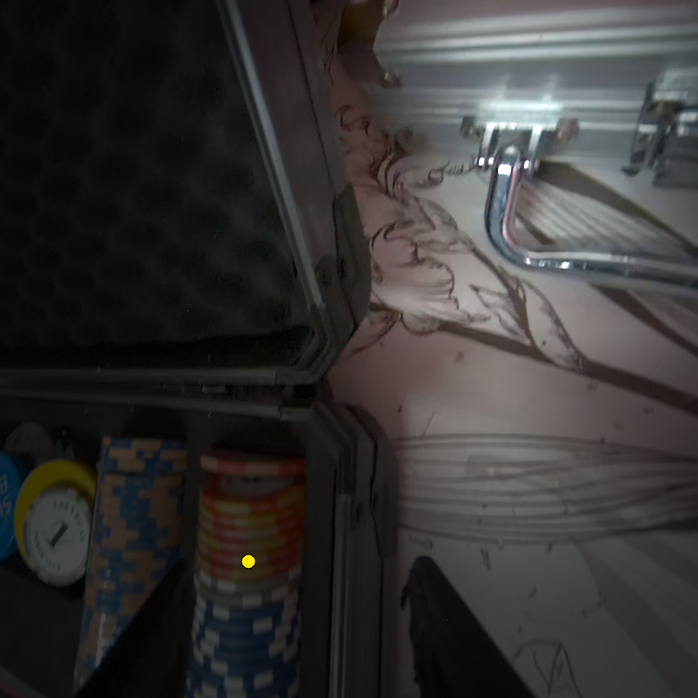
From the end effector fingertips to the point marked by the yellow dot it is 0.042 m.
